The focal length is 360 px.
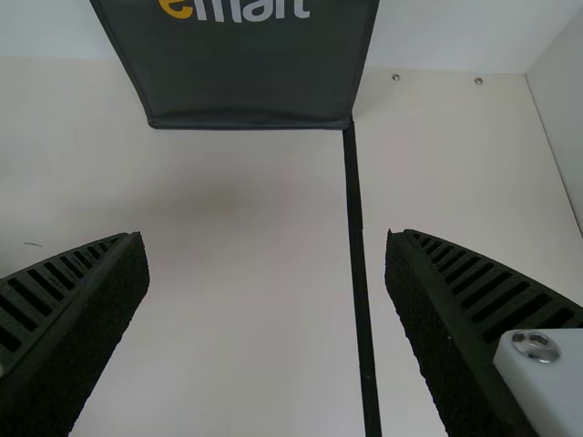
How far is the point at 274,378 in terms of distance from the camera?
0.39m

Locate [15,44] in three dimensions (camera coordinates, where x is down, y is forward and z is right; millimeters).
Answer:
(-272, 553, -431)

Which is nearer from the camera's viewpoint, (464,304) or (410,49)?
(464,304)

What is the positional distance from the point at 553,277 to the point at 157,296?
498 millimetres

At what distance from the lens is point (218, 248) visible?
1.480ft

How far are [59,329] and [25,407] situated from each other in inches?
0.58

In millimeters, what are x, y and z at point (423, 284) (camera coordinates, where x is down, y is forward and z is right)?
(16, 88, 32)

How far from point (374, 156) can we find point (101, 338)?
0.48 metres

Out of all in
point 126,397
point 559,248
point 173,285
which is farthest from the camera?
point 559,248

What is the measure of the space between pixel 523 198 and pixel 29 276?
573 mm

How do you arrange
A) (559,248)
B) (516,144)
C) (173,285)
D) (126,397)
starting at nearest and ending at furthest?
(126,397), (173,285), (559,248), (516,144)

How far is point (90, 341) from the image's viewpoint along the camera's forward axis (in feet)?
0.27

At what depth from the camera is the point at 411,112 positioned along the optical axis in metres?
0.56

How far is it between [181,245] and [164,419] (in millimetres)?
194

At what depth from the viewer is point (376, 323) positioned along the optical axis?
1.380 feet

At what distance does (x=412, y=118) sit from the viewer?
553 mm

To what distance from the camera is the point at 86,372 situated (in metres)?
0.08

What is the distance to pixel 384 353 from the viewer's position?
40.7 centimetres

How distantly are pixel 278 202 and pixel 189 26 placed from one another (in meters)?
0.23

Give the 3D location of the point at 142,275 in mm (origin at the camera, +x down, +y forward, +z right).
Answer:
(18, 114, -48)

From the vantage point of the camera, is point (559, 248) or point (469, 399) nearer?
point (469, 399)

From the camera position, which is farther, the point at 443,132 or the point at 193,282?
the point at 443,132

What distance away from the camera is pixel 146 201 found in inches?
18.67
